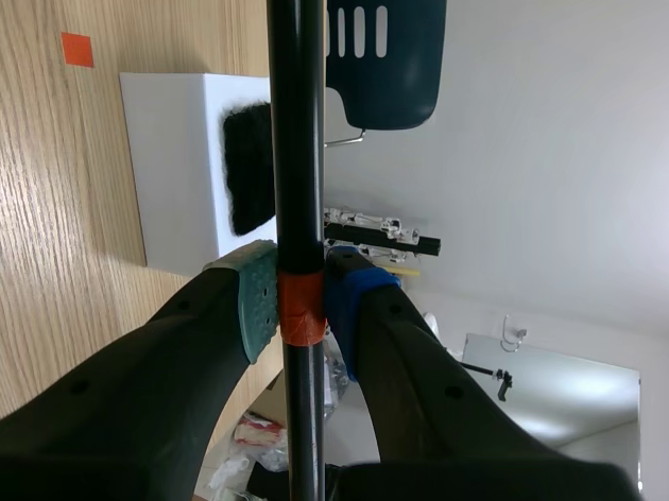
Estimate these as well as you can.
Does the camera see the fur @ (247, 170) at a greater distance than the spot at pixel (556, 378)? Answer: no
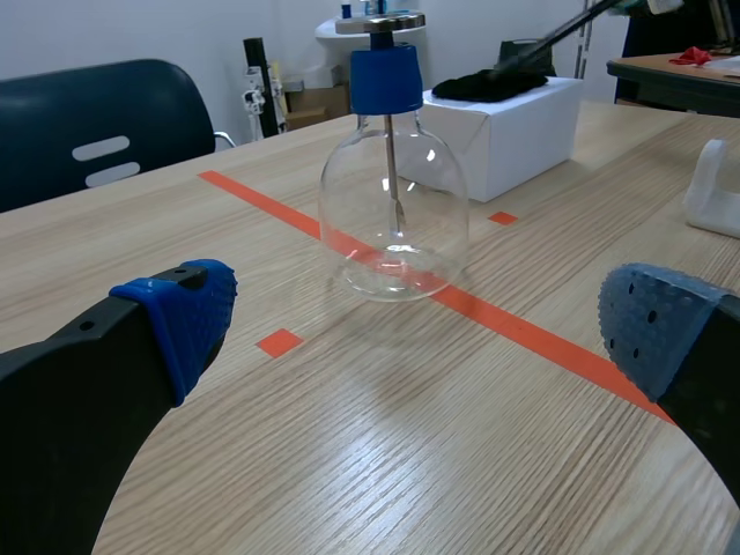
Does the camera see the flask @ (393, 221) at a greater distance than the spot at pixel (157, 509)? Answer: yes
